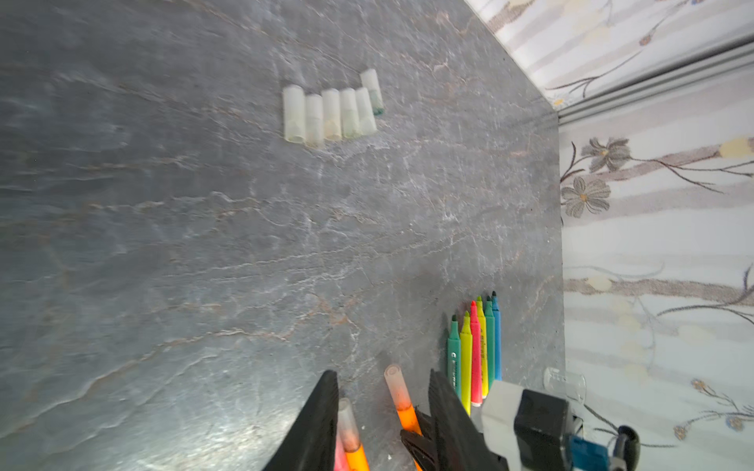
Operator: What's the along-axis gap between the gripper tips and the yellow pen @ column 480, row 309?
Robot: About 20.9 cm, forward only.
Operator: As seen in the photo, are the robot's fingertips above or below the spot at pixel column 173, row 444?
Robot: The robot's fingertips appear above the spot at pixel column 173, row 444 in the photo.
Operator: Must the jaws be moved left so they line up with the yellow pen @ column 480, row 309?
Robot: no
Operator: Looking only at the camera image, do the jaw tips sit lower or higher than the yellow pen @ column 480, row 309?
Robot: The jaw tips are lower in the camera image.
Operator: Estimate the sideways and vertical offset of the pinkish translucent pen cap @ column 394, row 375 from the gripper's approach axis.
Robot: Move the gripper 1.0 cm right and 12.6 cm down.
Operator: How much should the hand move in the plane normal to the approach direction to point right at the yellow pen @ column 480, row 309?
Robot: The in-plane displacement from the gripper axis to the yellow pen @ column 480, row 309 amounts to 13.0 cm right and 15.7 cm down.
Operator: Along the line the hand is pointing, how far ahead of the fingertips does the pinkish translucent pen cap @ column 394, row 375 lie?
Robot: 9.7 cm along the approach axis.
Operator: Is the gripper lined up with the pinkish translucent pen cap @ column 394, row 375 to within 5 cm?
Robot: no
